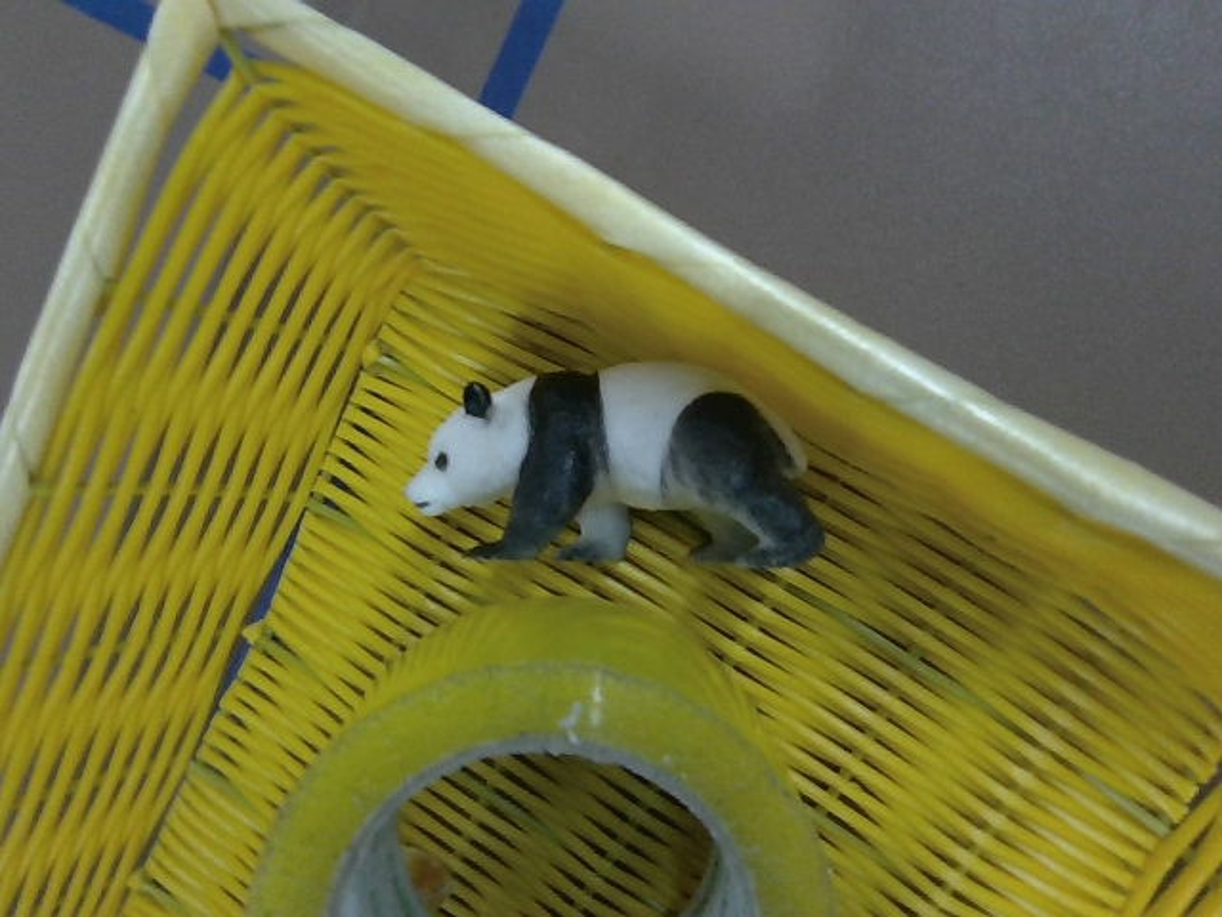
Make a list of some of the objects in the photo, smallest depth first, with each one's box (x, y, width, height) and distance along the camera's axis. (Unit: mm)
- clear tape roll: [248, 600, 586, 317], 161 mm
- panda figurine: [405, 363, 418, 204], 185 mm
- yellow woven basket: [0, 0, 1222, 917], 244 mm

